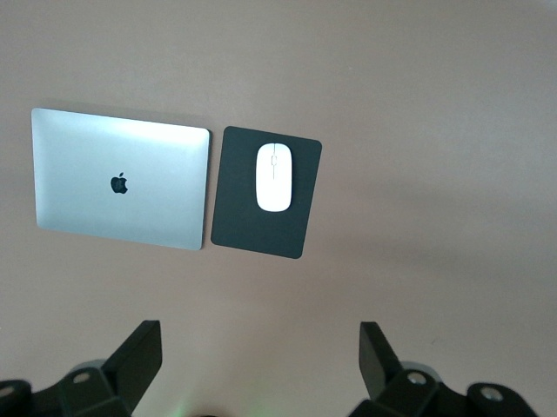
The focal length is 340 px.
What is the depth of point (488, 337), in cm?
61.7
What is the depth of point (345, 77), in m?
0.53
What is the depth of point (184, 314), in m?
0.64
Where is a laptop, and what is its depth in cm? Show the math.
Pixel: (117, 178)
Endpoints: (34, 168), (205, 190)
Apparent size = √((205 − 34)² + (190 − 168)²) = 172 px
Physical size ≈ 30.3 cm
Distance from the camera = focal length × physical size ÷ apparent size = 340 × 30.3 ÷ 172 = 59.9 cm
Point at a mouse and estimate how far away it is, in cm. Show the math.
Pixel: (273, 169)
Endpoints: (274, 143), (274, 211)
Apparent size = 211 − 143 = 68 px
Physical size ≈ 11.2 cm
Distance from the camera = focal length × physical size ÷ apparent size = 340 × 11.2 ÷ 68 = 56.0 cm
